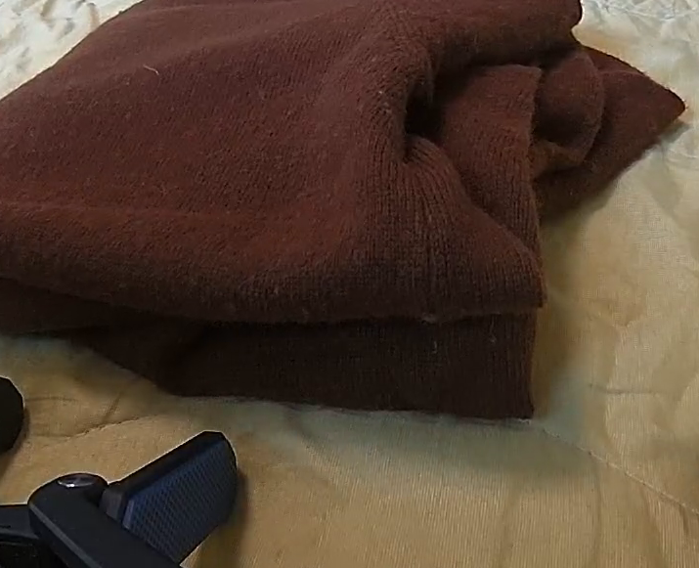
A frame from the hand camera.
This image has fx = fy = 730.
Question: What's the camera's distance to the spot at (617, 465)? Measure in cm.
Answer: About 13.9 centimetres from the camera.

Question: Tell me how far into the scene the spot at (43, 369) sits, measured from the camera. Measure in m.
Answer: I'd estimate 0.182 metres.

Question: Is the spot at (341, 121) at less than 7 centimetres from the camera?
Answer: No.

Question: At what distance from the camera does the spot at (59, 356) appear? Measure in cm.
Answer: Somewhere near 18.4 centimetres.

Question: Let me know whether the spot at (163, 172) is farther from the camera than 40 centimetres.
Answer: No.

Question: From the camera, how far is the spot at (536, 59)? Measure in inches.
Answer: The camera is 8.1 inches from the spot at (536, 59).

